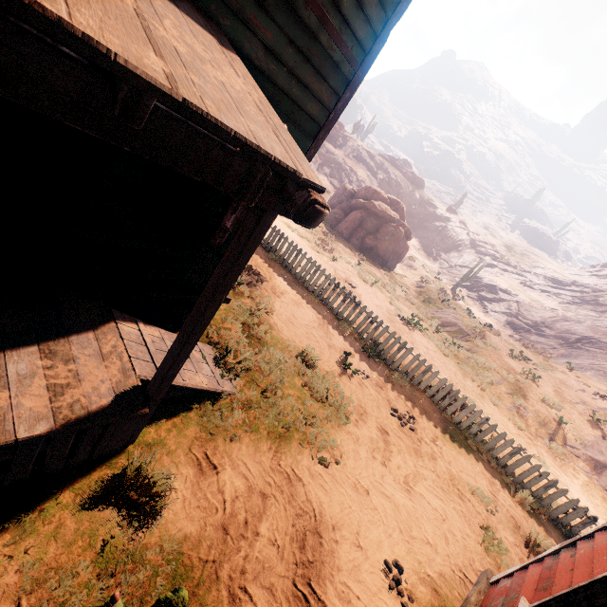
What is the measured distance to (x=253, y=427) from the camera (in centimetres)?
487

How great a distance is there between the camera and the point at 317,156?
45.3m

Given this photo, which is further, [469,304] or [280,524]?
[469,304]

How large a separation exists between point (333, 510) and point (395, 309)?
12049mm

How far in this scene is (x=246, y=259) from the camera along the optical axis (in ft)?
8.38

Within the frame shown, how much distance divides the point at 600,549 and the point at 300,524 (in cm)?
323

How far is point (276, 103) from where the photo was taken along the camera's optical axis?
12.2 feet

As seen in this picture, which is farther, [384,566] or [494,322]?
[494,322]

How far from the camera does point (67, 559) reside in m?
2.62

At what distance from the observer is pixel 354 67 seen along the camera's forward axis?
156 inches

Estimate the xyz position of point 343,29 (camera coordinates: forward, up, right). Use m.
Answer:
(3.57, 3.22, 0.47)

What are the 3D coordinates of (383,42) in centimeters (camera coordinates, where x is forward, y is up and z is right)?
(394, 339, 104)

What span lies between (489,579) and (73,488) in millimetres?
5150

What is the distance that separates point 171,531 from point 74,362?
202 centimetres

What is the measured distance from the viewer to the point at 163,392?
3229mm

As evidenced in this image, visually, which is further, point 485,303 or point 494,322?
point 485,303

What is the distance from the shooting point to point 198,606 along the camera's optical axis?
2877 mm

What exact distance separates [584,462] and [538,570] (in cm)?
1286

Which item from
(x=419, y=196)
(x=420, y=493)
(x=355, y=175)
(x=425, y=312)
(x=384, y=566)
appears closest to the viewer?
(x=384, y=566)

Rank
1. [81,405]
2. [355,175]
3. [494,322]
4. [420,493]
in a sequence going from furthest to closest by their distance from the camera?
[355,175] → [494,322] → [420,493] → [81,405]

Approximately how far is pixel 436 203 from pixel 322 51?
6244cm

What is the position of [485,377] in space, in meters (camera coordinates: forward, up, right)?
(14.25, -3.50, 8.53)

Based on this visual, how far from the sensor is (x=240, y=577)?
325cm
